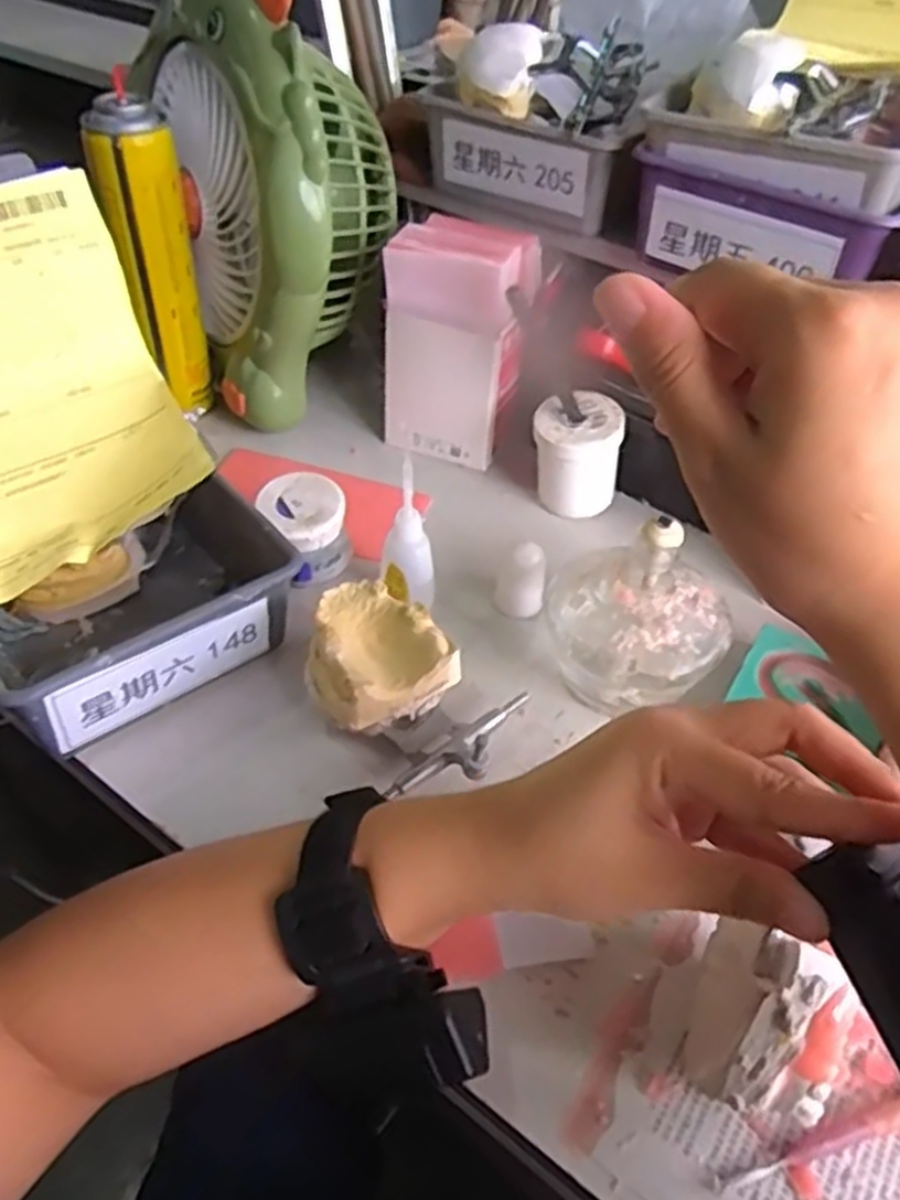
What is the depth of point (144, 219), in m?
0.53
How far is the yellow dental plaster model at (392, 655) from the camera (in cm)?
42.8
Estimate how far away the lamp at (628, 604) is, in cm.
42.7
